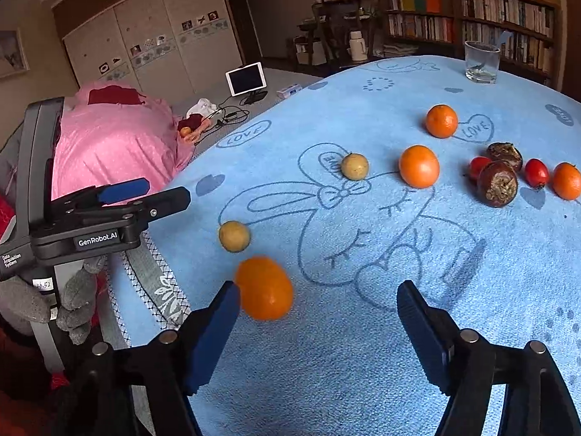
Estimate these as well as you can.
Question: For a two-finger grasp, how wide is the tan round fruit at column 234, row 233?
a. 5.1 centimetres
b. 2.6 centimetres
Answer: b. 2.6 centimetres

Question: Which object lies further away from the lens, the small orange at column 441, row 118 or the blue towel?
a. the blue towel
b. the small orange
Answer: b. the small orange

